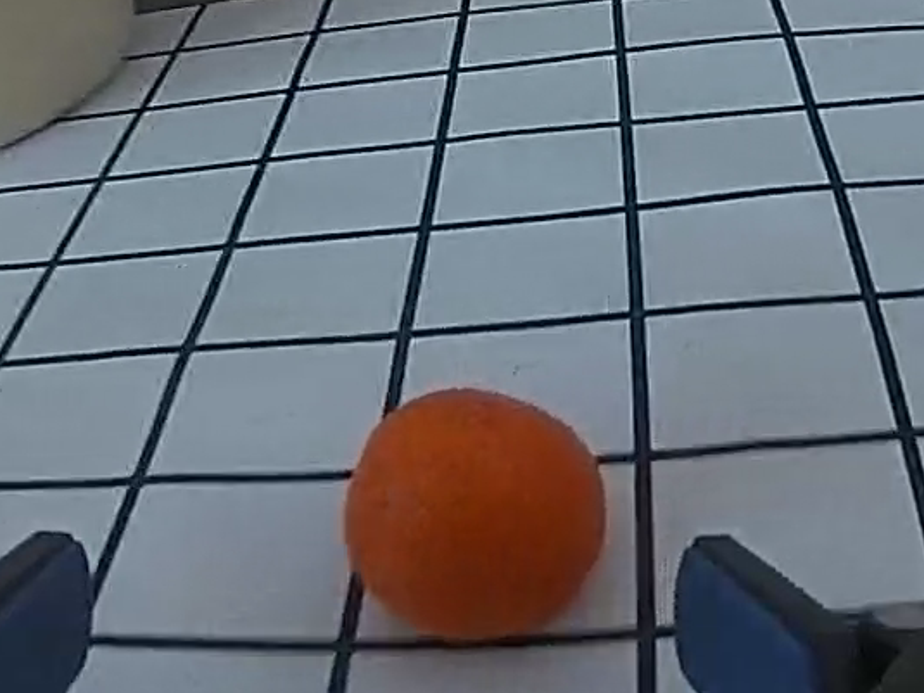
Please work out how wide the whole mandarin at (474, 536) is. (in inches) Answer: 1.5
